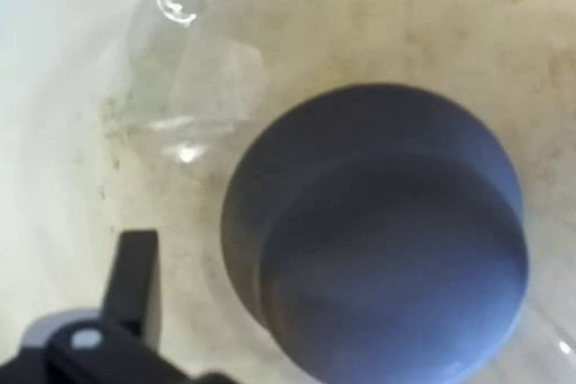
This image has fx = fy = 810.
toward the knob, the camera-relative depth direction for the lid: closer
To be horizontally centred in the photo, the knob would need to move left.
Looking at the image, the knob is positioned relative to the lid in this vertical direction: down.
